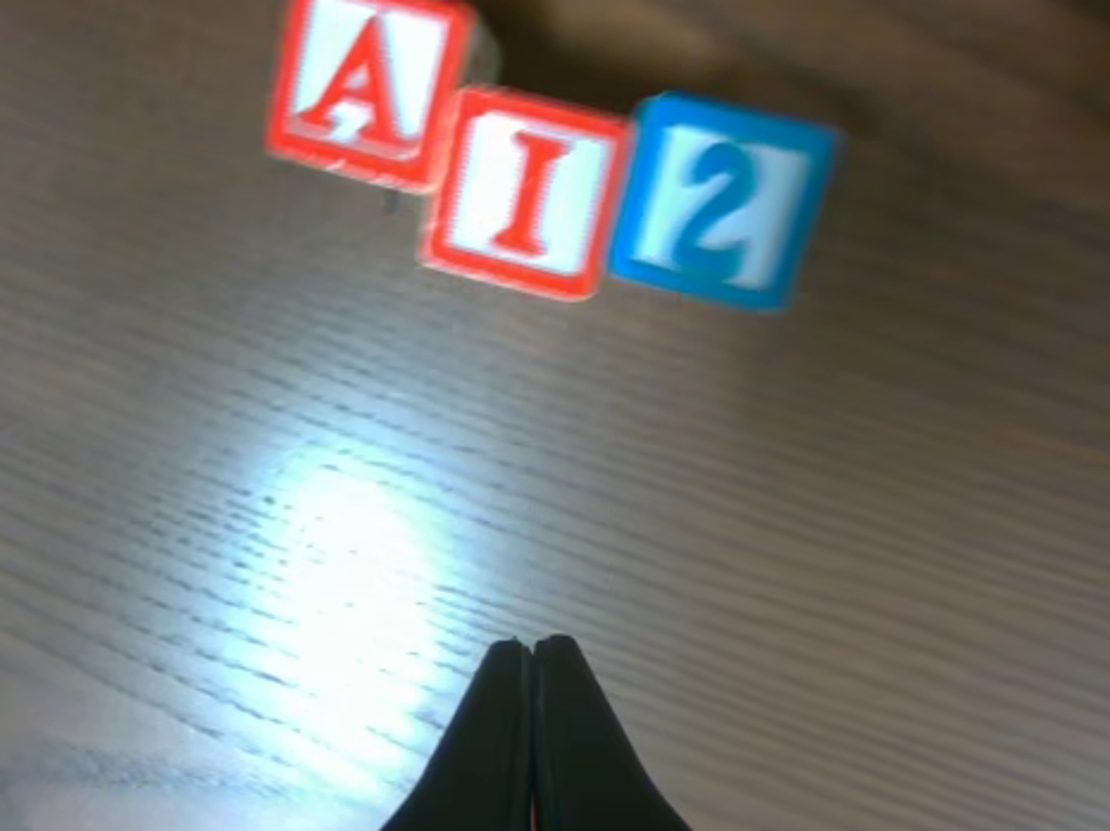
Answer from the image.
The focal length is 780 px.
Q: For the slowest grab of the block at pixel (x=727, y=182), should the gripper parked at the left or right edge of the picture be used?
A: left
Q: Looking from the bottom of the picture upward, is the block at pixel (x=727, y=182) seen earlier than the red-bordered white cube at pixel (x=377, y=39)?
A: yes
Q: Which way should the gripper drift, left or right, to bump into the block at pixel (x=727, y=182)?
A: right
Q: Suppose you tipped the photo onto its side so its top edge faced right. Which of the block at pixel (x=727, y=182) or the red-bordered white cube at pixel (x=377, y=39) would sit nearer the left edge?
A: the block
